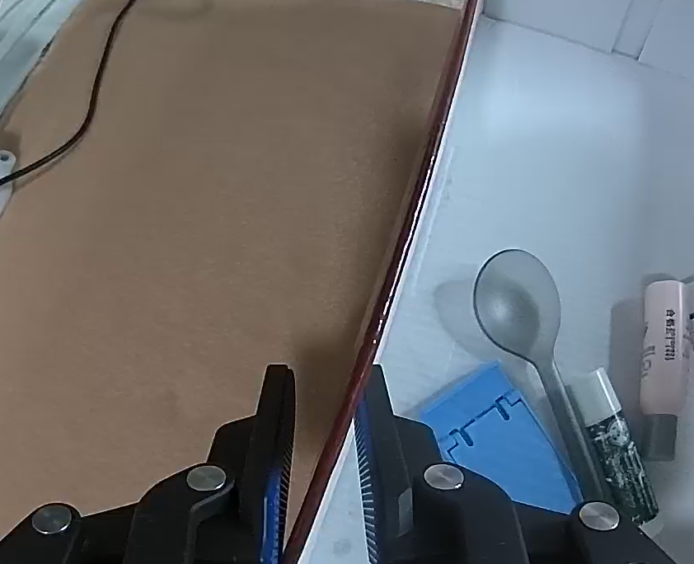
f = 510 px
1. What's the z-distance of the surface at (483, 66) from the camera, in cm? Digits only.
24.5
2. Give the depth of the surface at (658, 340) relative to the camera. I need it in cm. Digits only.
17.4
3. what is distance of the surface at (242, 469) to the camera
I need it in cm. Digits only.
8.8
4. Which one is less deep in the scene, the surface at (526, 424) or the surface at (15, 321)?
surface at (526, 424)
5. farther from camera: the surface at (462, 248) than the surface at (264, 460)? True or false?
True.
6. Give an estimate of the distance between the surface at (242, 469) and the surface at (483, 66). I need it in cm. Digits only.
23.5
